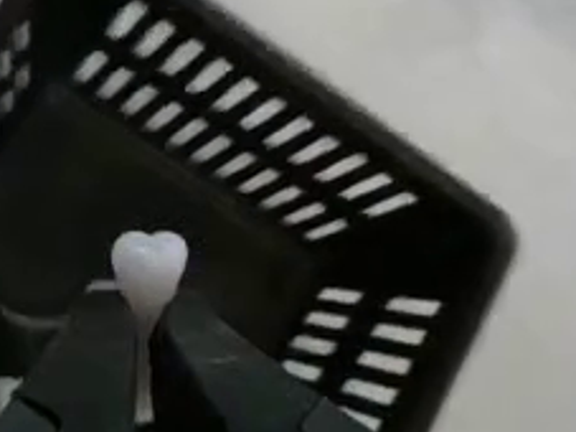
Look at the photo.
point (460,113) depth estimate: 9.7 inches
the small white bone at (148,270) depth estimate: 4.1 inches
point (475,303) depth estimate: 7.0 inches
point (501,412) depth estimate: 9.5 inches
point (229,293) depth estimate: 8.2 inches
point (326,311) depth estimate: 8.1 inches
